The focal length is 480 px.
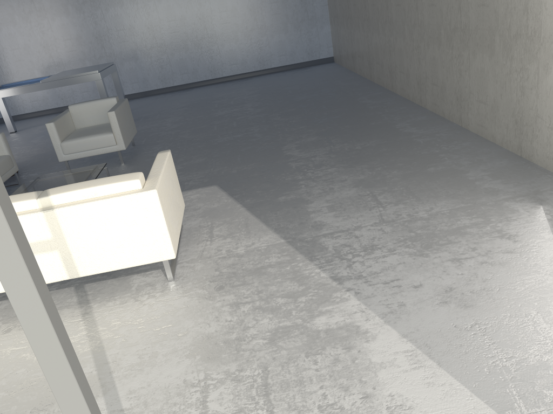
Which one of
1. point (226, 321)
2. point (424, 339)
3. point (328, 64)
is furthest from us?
point (328, 64)

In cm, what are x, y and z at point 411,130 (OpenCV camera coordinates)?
(135, -77, 478)

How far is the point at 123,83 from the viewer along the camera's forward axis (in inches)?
375

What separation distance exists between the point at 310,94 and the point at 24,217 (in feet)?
17.3

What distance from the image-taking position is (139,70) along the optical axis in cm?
946

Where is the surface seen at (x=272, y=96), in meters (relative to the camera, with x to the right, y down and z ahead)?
(-0.06, -1.74, 7.53)

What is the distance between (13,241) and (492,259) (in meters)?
2.36

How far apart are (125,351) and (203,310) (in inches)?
17.1

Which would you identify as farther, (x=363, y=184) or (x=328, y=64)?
(x=328, y=64)

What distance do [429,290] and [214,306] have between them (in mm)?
1103

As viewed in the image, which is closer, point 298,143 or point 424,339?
point 424,339

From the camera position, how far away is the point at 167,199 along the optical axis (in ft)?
9.36

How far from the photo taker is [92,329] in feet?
8.31

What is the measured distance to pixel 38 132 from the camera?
26.4 ft

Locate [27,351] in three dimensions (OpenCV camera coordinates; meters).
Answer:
(-1.28, 0.74, 2.45)

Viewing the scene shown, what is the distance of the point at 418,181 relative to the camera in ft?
11.8

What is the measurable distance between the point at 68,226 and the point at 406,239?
193cm

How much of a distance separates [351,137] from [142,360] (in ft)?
10.9

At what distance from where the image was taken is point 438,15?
4.65 m

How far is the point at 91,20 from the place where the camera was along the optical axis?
9.02m

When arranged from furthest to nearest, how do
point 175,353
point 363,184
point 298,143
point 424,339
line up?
point 298,143 > point 363,184 > point 175,353 > point 424,339

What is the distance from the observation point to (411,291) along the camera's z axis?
238 cm

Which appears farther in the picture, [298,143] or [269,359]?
[298,143]
